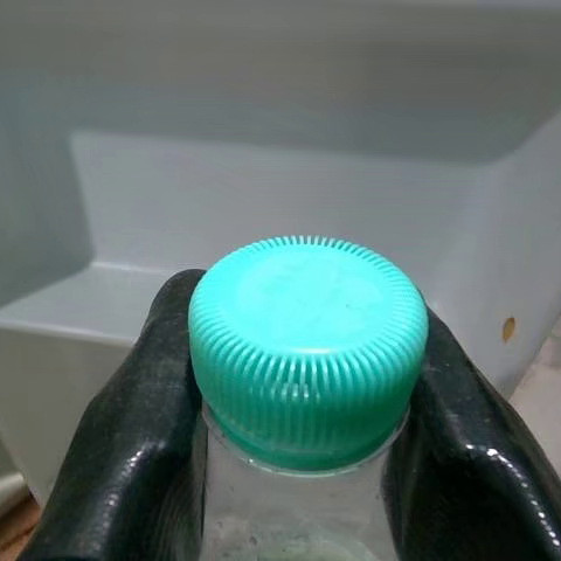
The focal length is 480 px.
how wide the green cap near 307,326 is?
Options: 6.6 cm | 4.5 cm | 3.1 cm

3.1 cm

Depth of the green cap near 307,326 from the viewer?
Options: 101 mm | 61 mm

61 mm

